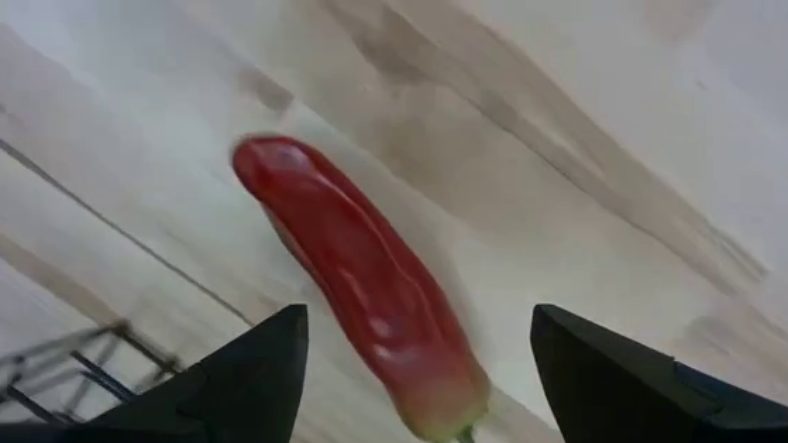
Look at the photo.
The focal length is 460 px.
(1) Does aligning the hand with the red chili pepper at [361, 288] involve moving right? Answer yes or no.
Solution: No.
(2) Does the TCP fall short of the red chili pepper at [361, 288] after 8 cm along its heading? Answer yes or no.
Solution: No.
